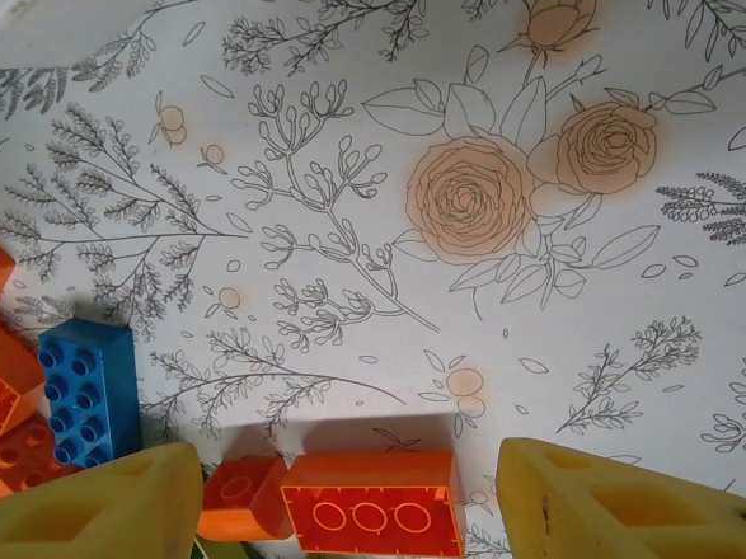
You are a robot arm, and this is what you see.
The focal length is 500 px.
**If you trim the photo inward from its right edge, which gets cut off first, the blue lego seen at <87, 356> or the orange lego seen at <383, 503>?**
the orange lego

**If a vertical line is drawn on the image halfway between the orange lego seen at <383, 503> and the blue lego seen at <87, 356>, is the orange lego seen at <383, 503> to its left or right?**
right

